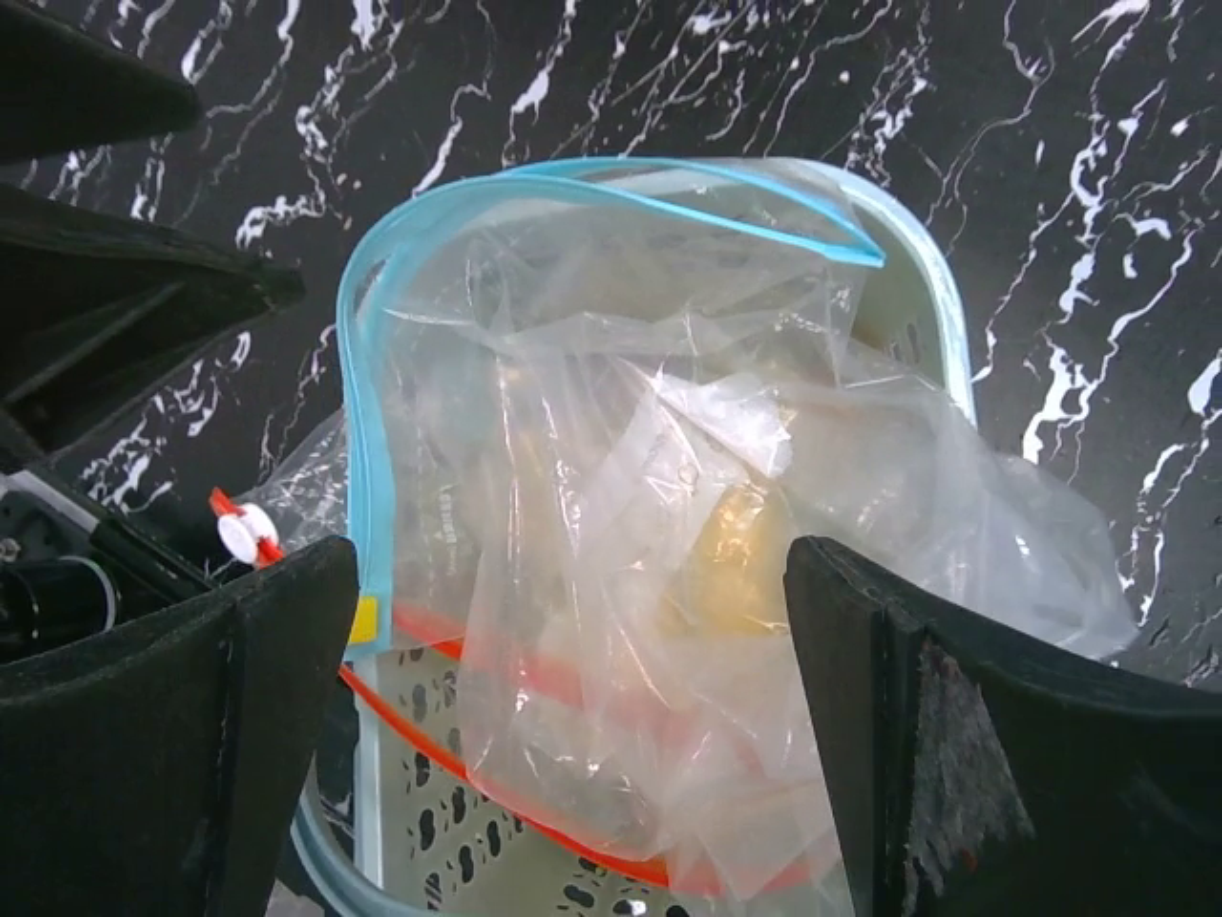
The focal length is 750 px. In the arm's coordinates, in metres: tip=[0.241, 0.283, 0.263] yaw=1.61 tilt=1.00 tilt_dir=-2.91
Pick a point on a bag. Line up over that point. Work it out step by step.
Bag: pixel (631, 480)
Where the gripper would land: (667, 544)
Error right in the picture ≈ -0.010 m
Error up in the picture ≈ 0.020 m
Picture right, in the arm's axes = (cos(yaw), sin(yaw)) = (cos(1.61), sin(1.61)) = (-0.039, 0.999)
Picture up, in the arm's axes = (-sin(yaw), cos(yaw)) = (-0.999, -0.039)
Move = error right × picture right + error up × picture up = -0.010 × (-0.039, 0.999) + 0.020 × (-0.999, -0.039) = (-0.020, -0.011) m
Goal = tip + move = (0.241, 0.283) + (-0.020, -0.011) = (0.221, 0.272) m
Distance to move = √((-0.020)² + (-0.011)²) = 0.023 m
Lined up to begin with (within 0.02 m)? 0.023 ≥ 0.02, so no
